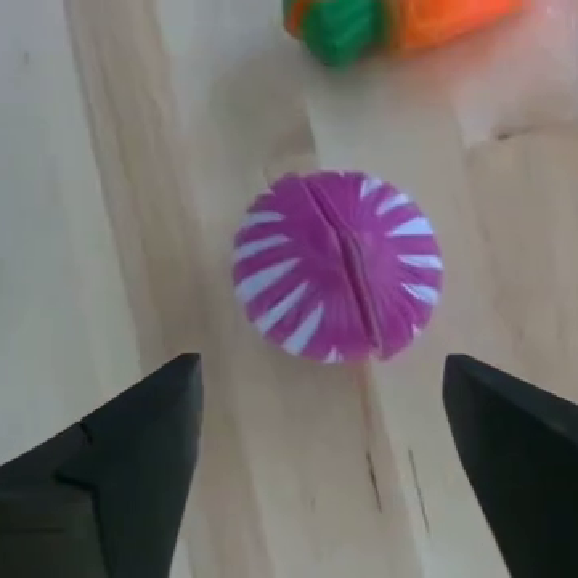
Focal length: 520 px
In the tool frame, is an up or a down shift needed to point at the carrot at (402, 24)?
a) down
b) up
b)
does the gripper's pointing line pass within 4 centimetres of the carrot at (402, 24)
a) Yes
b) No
b)
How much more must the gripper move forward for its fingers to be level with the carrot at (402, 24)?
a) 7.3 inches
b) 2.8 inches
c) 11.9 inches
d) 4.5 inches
b)
